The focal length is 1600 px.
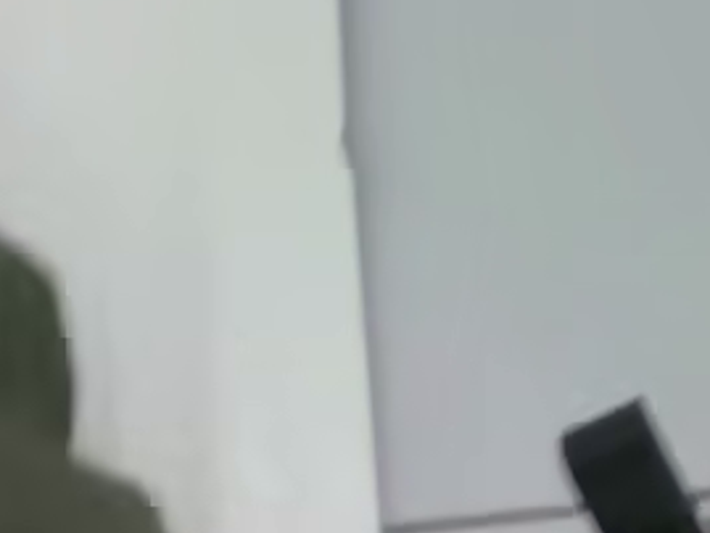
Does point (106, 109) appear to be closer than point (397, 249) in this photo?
Yes

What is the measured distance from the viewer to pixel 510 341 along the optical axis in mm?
743

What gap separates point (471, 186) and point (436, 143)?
0.028 m

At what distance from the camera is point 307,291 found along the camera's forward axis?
2.134 ft

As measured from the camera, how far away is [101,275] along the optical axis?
0.405 metres

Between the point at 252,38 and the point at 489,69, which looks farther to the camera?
the point at 489,69

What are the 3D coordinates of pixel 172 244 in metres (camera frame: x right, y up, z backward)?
(-0.053, 0.007, -0.469)

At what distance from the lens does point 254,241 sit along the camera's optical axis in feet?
1.869

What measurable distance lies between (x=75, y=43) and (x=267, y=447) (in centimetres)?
19.5

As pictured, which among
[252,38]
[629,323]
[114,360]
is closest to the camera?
[114,360]

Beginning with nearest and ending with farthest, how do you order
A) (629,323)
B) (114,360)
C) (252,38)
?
1. (114,360)
2. (252,38)
3. (629,323)

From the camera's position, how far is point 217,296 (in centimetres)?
51.2

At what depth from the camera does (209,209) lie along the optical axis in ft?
1.685

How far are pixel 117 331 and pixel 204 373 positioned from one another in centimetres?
7.9

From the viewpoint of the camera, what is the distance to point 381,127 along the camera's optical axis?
78.4 cm

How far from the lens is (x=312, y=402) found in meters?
0.630

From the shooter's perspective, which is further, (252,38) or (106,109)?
(252,38)

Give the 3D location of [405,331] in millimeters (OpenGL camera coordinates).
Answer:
(23, -30, -756)

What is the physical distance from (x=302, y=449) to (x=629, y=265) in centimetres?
20.8

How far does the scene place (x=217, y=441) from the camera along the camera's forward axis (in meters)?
0.491

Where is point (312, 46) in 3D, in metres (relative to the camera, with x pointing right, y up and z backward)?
(-0.019, 0.100, -0.723)

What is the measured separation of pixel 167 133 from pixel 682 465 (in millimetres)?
328

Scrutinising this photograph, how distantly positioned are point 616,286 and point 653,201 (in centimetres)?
4.3
